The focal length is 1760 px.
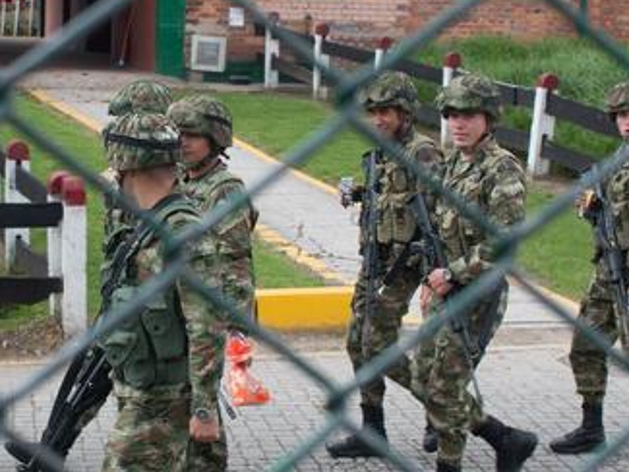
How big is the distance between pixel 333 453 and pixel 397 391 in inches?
53.9

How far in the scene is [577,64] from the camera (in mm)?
19807

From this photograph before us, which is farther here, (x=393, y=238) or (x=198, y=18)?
(x=198, y=18)

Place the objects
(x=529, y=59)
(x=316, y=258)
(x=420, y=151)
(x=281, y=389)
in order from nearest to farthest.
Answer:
(x=420, y=151)
(x=281, y=389)
(x=316, y=258)
(x=529, y=59)

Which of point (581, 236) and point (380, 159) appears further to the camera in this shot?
point (581, 236)

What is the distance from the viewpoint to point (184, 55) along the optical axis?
24.9 meters

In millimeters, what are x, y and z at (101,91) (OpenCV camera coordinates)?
(-2774, -1878, 22861)

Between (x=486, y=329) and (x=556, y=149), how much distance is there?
910cm

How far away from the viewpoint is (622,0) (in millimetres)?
26771

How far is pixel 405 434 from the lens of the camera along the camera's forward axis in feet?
29.7

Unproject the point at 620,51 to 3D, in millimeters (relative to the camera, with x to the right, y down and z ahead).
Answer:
(370, -224, 2136)

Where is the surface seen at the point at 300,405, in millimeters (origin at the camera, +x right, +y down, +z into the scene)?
(-74, 920, 9591)

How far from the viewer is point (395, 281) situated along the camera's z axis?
8251mm

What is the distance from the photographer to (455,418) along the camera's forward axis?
25.2 ft

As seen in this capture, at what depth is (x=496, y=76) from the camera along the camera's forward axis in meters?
20.2

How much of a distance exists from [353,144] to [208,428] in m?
12.9

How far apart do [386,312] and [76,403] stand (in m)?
2.12

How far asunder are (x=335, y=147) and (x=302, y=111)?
3540 millimetres

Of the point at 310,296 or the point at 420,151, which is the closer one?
the point at 420,151

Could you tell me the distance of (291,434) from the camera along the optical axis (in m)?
8.97

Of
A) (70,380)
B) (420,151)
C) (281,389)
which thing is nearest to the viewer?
(70,380)

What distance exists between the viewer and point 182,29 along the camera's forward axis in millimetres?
24832

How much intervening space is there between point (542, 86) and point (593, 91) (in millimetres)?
1940
